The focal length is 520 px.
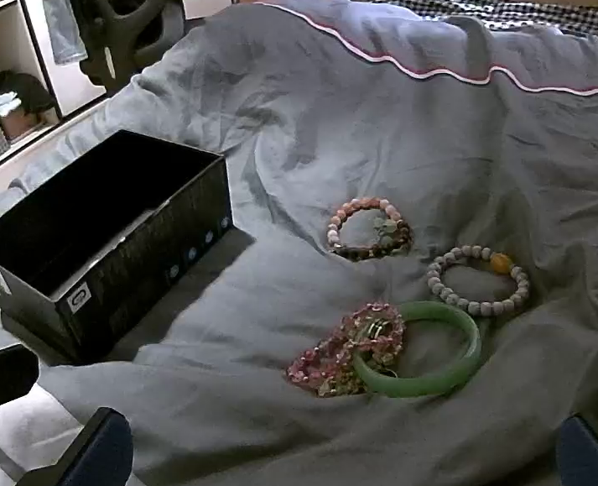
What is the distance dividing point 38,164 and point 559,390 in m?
0.489

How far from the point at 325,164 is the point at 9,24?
2.342 m

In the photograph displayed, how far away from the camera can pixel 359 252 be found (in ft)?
1.206

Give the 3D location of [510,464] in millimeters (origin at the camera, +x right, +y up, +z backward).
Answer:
(91, -96, -198)

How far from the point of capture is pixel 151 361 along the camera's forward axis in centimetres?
30.5

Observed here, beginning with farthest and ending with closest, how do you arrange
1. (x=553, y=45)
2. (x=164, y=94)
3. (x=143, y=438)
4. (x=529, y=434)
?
1. (x=553, y=45)
2. (x=164, y=94)
3. (x=143, y=438)
4. (x=529, y=434)

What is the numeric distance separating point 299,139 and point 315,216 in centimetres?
9.9

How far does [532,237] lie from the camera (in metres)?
0.329

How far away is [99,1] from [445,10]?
1095 millimetres

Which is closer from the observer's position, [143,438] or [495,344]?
[143,438]

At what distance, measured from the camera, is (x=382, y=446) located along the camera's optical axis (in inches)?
8.93

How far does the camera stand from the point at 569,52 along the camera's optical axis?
0.547 m

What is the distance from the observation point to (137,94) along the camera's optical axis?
0.498 m

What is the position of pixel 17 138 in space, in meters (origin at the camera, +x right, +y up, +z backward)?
(-1.318, 0.497, -2.136)

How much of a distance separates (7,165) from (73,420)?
7.063 feet

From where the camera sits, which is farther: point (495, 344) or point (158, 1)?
point (158, 1)

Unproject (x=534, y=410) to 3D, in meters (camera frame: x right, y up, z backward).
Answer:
(0.107, -0.076, -0.211)

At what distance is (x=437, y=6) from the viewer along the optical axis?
2.971 feet

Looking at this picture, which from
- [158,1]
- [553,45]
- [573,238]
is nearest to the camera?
[573,238]

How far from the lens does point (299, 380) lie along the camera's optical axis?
281 mm

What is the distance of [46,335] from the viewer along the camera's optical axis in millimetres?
319

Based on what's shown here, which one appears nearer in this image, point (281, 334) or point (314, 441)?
point (314, 441)

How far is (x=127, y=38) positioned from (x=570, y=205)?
1492 millimetres
